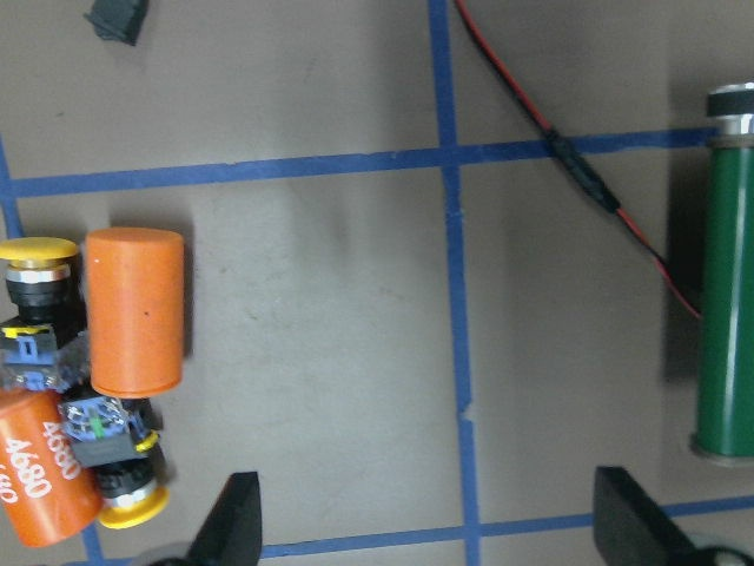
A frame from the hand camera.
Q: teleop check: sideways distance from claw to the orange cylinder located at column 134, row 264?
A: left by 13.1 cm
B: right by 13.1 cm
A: A
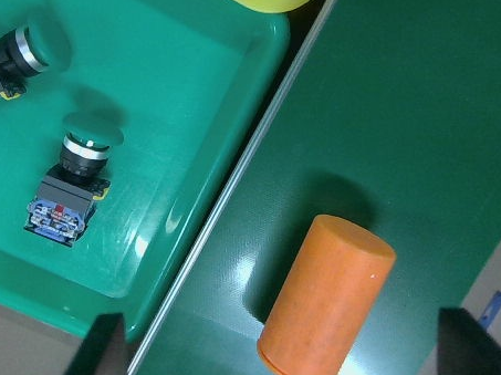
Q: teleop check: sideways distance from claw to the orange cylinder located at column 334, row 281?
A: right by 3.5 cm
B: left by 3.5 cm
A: A
